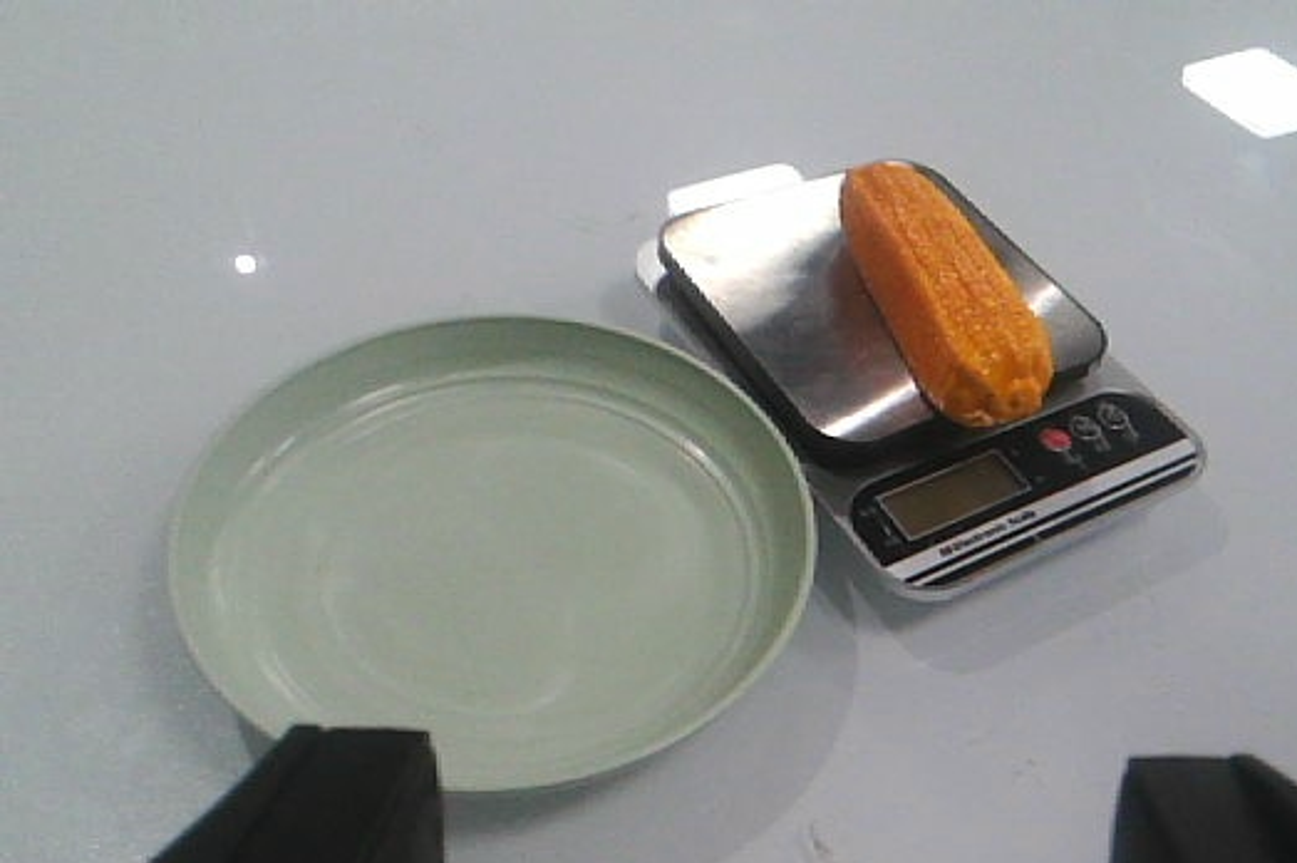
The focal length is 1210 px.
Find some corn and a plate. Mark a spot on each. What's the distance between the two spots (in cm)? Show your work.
Corn: pixel (968, 333), depth ≈ 40.1 cm
Plate: pixel (522, 539), depth ≈ 41.1 cm
Difference across the image ≈ 16.4 cm
Depth difference = 41.1 - 40.1 = 1.0 cm
Total distance = √(difference across the image² + depth difference²) = √(16.4² + 1.0²) = 16.4 cm
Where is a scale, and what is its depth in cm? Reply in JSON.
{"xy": [946, 502], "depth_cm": 42.0}
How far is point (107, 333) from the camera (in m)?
0.464
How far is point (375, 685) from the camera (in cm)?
36.6
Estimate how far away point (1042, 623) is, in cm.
42.3
